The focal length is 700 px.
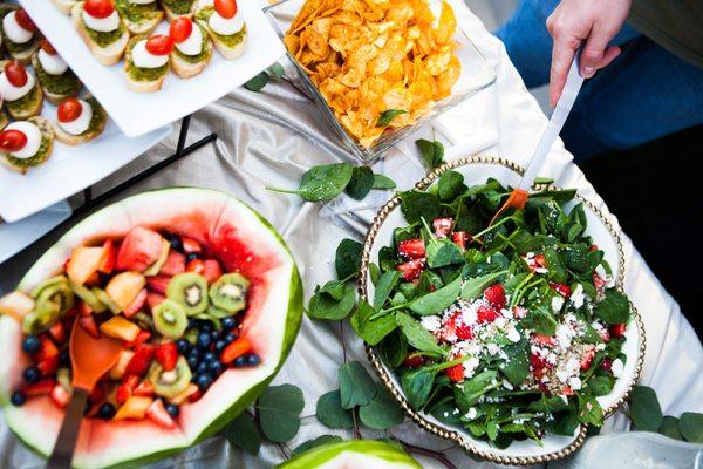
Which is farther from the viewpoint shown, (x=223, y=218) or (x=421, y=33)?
(x=421, y=33)

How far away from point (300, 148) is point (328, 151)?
48mm

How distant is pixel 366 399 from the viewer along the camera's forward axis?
98 cm

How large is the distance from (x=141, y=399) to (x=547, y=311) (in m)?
0.54

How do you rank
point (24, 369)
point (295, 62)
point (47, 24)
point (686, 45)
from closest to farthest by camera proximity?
point (24, 369)
point (47, 24)
point (295, 62)
point (686, 45)

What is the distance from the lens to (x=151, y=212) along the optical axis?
81 cm

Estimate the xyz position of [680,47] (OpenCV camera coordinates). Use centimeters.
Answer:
(63, -36, 136)

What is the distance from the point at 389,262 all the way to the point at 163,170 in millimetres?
368

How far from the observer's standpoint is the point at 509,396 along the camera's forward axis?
97 centimetres

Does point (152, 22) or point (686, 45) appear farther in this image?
point (686, 45)

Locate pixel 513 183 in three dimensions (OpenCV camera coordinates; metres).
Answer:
(0.25, -0.08, 1.11)

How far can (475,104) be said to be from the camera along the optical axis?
4.18ft

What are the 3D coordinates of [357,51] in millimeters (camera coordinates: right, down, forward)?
(10, -285, 1095)

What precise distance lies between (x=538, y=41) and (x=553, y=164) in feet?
1.19

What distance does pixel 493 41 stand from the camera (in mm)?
1314

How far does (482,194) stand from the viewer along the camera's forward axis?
3.46ft

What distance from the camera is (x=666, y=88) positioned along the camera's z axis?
4.90 feet

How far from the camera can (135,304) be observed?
0.78 m

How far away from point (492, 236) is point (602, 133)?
0.78 metres

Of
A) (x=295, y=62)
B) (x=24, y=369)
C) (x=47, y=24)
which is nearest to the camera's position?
(x=24, y=369)

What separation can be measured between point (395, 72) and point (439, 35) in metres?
0.11

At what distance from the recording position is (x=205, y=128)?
43.8 inches

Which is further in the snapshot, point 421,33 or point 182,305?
point 421,33
